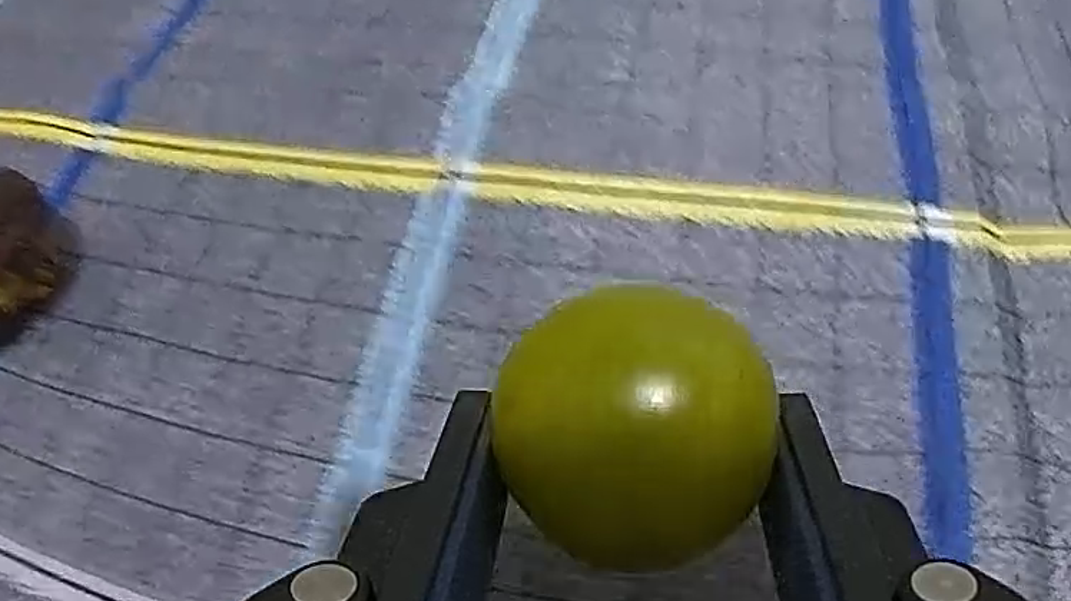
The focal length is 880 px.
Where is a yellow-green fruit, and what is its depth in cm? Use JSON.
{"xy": [632, 405], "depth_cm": 9.5}
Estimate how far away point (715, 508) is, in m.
0.096
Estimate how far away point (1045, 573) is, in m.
0.130
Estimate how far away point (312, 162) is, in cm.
19.8
